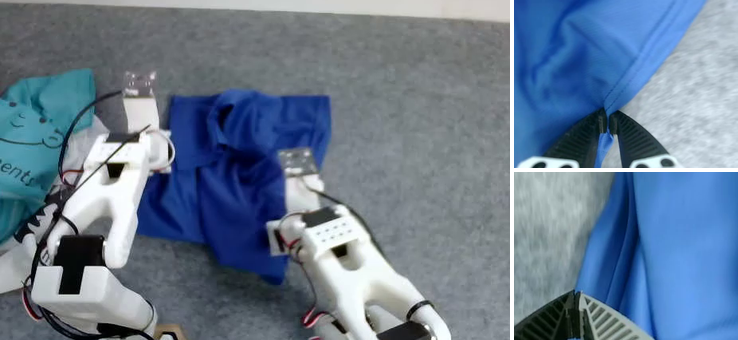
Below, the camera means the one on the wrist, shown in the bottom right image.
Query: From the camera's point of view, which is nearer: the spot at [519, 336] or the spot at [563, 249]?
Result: The spot at [519, 336]
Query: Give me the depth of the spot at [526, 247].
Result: 12.8 cm
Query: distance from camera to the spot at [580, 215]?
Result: 13.2 cm
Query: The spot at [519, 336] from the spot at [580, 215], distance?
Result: 5.9 cm
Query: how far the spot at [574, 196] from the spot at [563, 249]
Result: 2.4 cm
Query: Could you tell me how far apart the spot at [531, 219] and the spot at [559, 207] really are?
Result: 1.3 cm
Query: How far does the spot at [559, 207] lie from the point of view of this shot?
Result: 12.9 cm
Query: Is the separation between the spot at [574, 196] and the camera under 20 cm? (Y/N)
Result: Y
